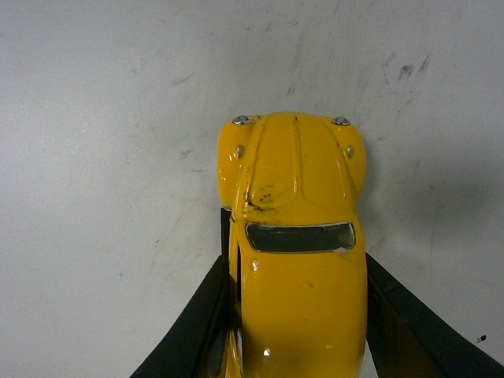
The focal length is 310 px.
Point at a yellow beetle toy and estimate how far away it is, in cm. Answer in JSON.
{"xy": [295, 237], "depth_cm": 8.0}
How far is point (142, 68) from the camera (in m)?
0.104
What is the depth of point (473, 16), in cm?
10.4
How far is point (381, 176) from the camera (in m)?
0.109
